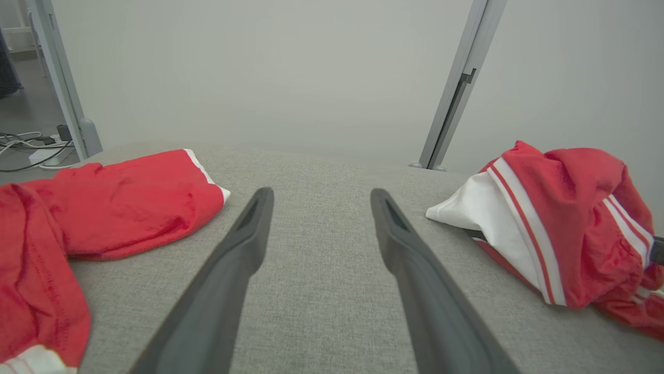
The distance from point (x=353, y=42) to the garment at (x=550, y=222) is 54.0 cm.
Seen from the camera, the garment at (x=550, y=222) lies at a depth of 20.8 cm.
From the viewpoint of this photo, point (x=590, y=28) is 53.4 cm away.
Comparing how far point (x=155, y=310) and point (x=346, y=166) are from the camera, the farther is point (x=346, y=166).
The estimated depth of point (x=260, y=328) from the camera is 17.7 cm.
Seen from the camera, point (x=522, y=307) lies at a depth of 21.3 cm.
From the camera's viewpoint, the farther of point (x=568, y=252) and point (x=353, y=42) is point (x=353, y=42).
